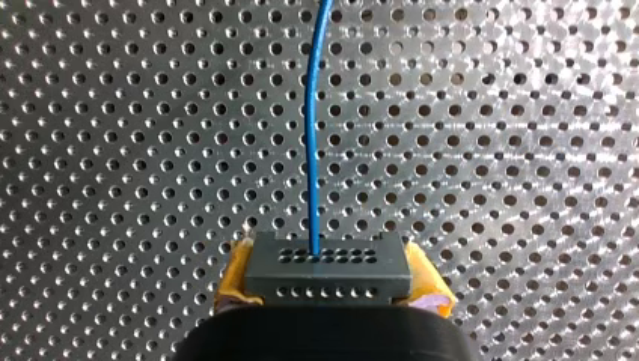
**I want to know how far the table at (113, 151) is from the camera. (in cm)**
32.8 centimeters

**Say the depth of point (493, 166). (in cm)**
30.9 centimeters

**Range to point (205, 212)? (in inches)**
13.0 inches

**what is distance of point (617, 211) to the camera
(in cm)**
30.7 centimeters

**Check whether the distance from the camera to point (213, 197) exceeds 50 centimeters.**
Nope

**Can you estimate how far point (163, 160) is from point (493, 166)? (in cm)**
23.1 centimeters

